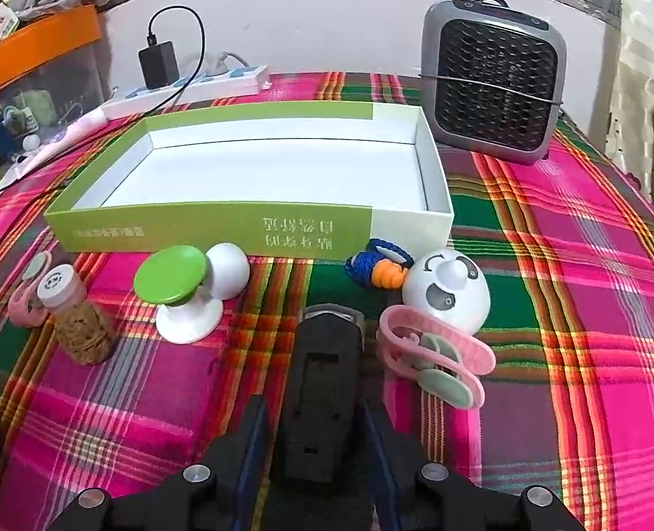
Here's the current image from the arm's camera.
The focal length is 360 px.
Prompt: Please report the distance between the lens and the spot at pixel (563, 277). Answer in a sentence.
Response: Relative to the camera, the spot at pixel (563, 277) sits at a depth of 6.7 inches.

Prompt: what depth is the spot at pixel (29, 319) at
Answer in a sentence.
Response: In camera coordinates, the spot at pixel (29, 319) has a depth of 5.6 inches.

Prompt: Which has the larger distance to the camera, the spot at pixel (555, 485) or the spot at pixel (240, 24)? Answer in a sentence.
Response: As for the spot at pixel (555, 485) and the spot at pixel (240, 24), the farther away is the spot at pixel (240, 24).

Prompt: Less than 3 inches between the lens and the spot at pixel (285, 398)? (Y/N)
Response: N

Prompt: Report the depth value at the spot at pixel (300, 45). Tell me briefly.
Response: The depth of the spot at pixel (300, 45) is 20.0 inches.

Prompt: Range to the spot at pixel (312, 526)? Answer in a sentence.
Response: Measured from the camera, the spot at pixel (312, 526) is 3.6 inches away.

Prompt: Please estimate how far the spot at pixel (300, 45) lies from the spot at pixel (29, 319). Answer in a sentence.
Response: In the real scene, the spot at pixel (300, 45) and the spot at pixel (29, 319) are separated by 21.7 inches, point to point.

